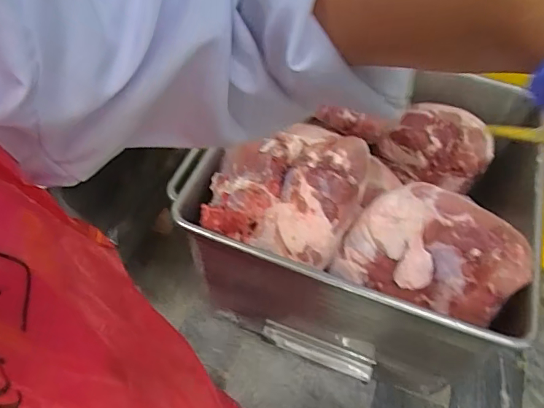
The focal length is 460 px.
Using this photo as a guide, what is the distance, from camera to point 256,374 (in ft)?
4.49

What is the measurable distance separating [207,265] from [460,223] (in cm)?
53.2

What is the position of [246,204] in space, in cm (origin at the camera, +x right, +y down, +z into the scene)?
(-4.8, 0.0, 87.1)

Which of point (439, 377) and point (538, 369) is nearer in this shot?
point (439, 377)

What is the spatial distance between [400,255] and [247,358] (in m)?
0.74

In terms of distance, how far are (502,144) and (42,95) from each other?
122.6cm

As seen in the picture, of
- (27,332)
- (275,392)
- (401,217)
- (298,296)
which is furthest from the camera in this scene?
(275,392)

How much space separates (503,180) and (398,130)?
0.44 metres

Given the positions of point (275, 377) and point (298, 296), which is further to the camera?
point (275, 377)

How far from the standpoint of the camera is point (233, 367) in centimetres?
138.2

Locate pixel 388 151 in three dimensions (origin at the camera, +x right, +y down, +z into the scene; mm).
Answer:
(305, -137, 1178)

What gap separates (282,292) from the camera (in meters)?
0.95

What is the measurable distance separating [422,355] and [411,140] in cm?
49.6

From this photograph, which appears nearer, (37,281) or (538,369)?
(37,281)

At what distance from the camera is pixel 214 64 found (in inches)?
10.49

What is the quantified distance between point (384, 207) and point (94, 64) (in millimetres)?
682

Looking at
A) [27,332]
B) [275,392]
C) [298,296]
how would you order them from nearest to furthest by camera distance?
[27,332], [298,296], [275,392]

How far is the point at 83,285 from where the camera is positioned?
241mm

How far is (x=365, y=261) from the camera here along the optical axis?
852 mm

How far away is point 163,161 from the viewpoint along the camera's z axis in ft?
4.44

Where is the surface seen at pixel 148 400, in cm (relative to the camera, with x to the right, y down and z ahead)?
(-8.0, 12.8, 30.3)

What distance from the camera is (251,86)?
0.30 metres

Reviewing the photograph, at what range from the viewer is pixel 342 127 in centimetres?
102.7
